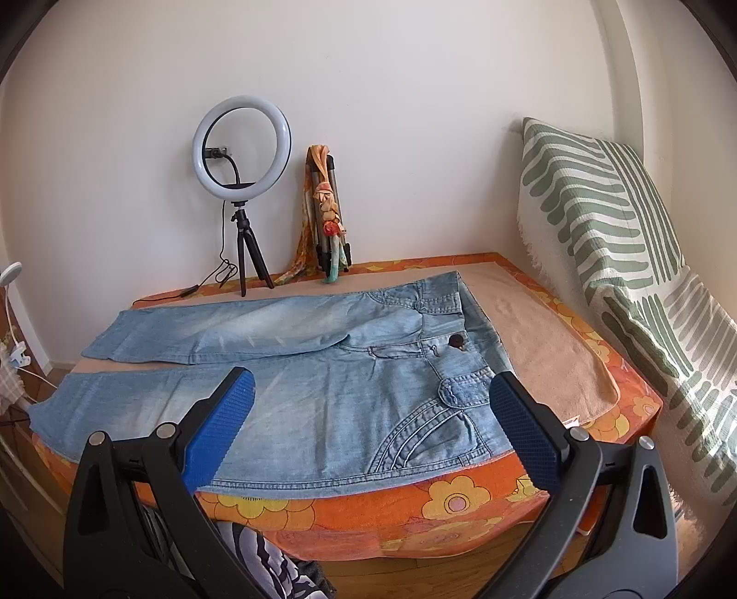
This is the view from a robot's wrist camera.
the point at x=390, y=269 depth: 28.4 inches
the point at x=491, y=197 depth (from camera): 28.8 inches
real distance the point at x=491, y=197 to the point at x=390, y=269: 14.4 inches
greater camera distance (the point at x=265, y=120, the point at x=360, y=470): The point at x=265, y=120
front-most of the point at x=146, y=206, the point at x=314, y=385: The point at x=314, y=385
the point at x=202, y=104 camera range: 20.5 inches
point-to-point distance the point at x=202, y=104–the point at x=360, y=470: 33.0 inches
